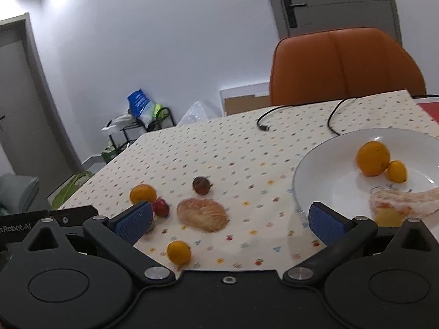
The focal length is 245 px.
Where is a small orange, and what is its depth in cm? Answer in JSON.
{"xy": [179, 252], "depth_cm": 22.1}
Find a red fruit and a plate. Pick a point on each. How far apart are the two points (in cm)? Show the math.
Red fruit: at (161, 207), depth ≈ 30.0 cm
Plate: at (330, 171), depth ≈ 27.4 cm
Offset in the image plane ≈ 21.5 cm
Depth offset = 30.0 - 27.4 = 2.6 cm
Straight-line distance = √(offset in the image plane² + depth offset²) = √(21.5² + 2.6²) = 21.7 cm
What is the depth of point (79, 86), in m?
2.186
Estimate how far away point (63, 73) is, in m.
2.166
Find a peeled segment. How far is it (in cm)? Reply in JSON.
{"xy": [409, 202], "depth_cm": 17.7}
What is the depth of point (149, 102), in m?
1.989
